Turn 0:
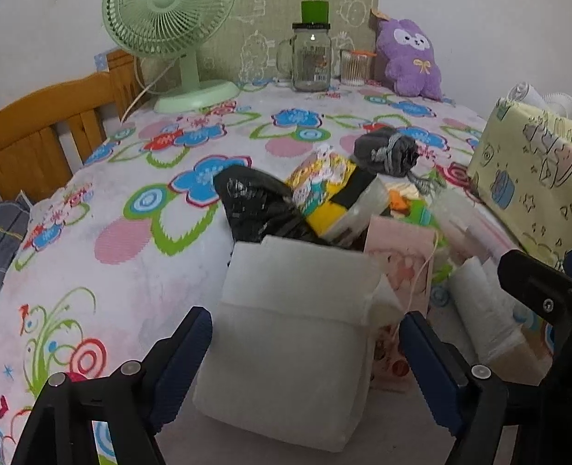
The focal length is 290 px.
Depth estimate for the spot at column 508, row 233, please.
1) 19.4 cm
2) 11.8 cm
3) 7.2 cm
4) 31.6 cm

1

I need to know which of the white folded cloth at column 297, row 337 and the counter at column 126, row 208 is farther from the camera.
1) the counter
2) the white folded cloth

1

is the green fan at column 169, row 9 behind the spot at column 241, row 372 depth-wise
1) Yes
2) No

1

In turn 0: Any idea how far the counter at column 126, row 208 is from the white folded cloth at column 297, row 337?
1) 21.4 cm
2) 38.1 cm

1

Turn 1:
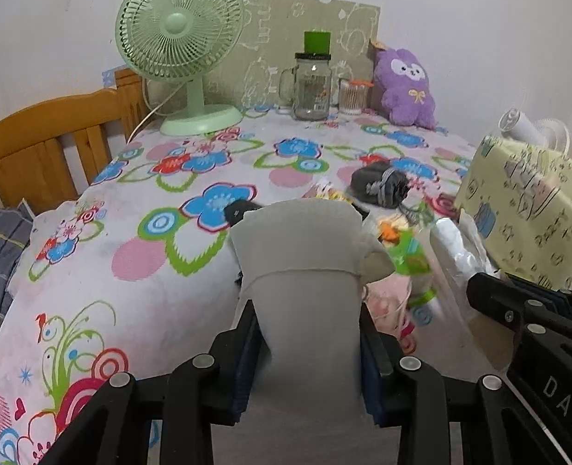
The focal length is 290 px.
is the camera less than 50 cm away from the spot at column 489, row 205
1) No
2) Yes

2

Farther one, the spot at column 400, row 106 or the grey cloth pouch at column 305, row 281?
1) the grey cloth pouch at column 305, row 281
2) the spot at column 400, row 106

2

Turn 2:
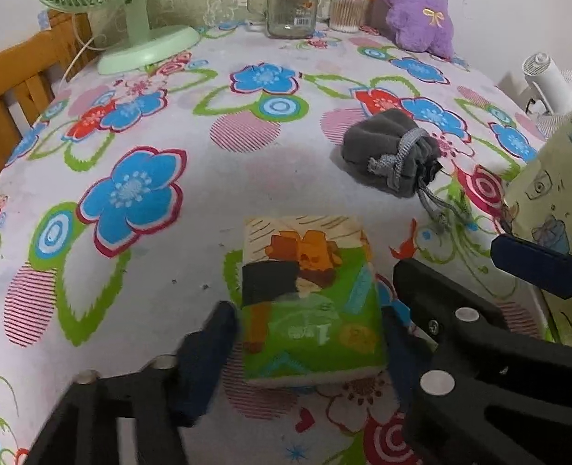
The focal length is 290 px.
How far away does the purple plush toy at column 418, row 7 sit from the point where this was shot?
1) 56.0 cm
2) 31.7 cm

2

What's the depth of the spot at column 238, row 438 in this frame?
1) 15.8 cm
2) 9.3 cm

2

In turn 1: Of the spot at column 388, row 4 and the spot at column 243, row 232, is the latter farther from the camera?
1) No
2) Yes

1

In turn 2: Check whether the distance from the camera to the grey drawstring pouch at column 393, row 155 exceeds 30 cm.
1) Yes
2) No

2

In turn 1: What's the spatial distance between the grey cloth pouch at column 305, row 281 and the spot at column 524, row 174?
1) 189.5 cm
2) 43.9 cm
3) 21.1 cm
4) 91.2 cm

3

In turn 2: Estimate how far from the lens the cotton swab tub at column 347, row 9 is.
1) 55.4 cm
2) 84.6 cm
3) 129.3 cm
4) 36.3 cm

4

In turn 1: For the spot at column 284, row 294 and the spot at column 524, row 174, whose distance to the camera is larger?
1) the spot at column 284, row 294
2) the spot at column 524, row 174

2

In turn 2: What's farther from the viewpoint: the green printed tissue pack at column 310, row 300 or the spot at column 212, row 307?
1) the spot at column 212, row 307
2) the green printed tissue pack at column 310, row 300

1

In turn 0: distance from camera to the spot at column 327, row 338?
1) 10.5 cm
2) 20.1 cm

1

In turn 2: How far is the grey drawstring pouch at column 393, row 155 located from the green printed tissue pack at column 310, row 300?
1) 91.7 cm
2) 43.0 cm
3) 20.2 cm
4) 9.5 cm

4

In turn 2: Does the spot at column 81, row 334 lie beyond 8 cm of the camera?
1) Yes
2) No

1

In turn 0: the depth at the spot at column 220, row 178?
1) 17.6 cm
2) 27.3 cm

1

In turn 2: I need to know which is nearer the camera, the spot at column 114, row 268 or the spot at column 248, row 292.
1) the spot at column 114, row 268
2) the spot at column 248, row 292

2

